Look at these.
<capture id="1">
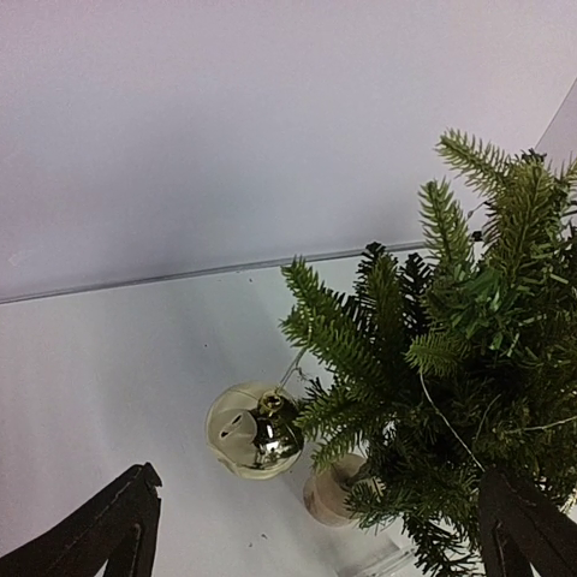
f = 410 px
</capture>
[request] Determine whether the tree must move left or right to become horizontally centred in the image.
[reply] left
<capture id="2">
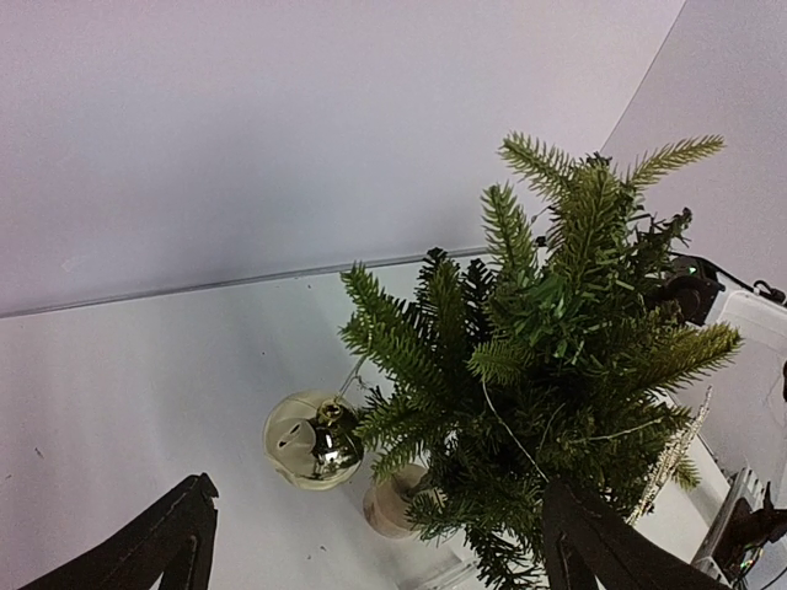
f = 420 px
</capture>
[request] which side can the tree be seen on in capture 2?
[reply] right
